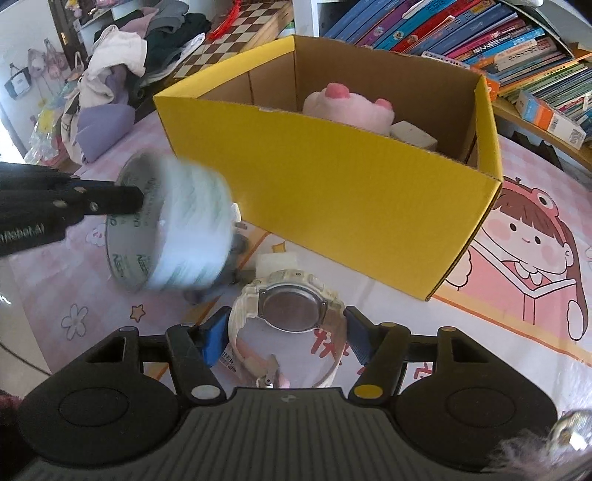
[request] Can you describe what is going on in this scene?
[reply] A black gripper is reaching toward a pale wristwatch on a cartoon-printed surface, while another black arm at the left is by a blurry roll of tape. A yellow box with a pink plush toy inside sits just beyond the watch. Rows of books fill a shelf in the background, and a pile of clothes lies at the upper left.
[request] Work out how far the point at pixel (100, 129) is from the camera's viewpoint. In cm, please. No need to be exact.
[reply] 35 centimeters
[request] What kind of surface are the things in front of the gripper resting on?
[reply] They are on a pale pink and white covering printed with a cartoon girl, stars and flowers.
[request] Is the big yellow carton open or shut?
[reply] It is open at the top.
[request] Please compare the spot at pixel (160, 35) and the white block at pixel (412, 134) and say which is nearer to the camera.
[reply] the white block at pixel (412, 134)
